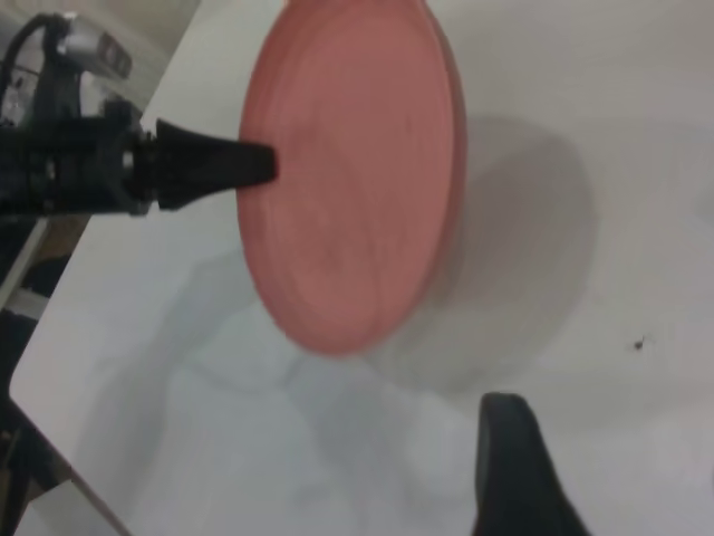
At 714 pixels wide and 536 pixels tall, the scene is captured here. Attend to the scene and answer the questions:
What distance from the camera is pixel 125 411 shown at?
638 millimetres

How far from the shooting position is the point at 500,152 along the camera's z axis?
18.28 inches

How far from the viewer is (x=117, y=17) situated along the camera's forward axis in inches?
39.22

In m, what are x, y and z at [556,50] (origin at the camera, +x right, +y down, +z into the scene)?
(0.140, -0.153, 0.469)

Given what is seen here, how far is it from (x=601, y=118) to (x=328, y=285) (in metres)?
0.20

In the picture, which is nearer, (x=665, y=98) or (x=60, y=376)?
(x=665, y=98)

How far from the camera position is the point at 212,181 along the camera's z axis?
407mm

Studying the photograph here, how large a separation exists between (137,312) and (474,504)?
0.44 metres

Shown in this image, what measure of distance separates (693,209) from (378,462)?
233 mm

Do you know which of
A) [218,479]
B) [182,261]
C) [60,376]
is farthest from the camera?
[60,376]

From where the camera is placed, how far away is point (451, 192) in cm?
31.3

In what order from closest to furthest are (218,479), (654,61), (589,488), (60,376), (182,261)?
(589,488) → (654,61) → (218,479) → (182,261) → (60,376)

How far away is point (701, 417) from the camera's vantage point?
320 mm

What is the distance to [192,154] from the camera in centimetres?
39.8

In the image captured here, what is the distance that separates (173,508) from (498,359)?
0.976ft

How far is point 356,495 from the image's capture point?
1.409ft

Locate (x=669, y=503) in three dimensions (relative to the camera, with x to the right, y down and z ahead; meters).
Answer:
(0.146, 0.105, 0.314)

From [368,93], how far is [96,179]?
160 millimetres

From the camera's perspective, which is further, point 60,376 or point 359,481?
point 60,376

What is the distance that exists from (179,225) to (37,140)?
0.33 metres

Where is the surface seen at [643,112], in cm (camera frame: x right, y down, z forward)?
(17.3, -9.5, 40.5)

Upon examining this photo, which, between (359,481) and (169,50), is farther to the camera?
(169,50)

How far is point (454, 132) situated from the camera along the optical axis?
0.31 meters
